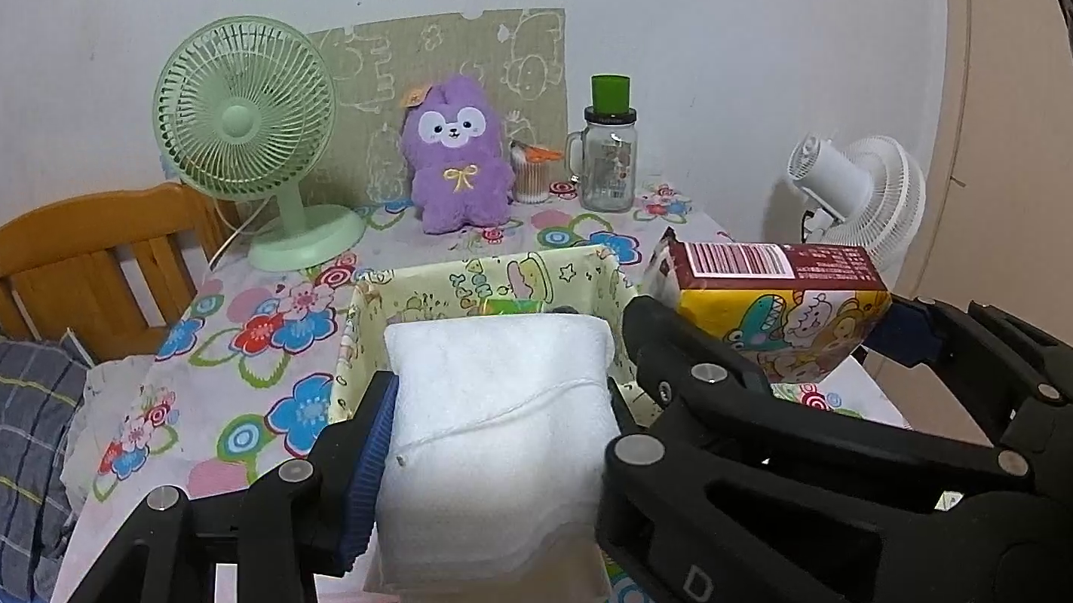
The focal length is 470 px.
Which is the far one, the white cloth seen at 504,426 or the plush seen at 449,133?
plush
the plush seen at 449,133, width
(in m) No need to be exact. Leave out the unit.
0.13
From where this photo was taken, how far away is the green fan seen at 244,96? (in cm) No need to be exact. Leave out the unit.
41
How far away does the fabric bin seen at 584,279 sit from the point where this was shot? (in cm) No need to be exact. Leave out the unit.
36
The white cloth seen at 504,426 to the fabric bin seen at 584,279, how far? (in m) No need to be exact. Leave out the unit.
0.28
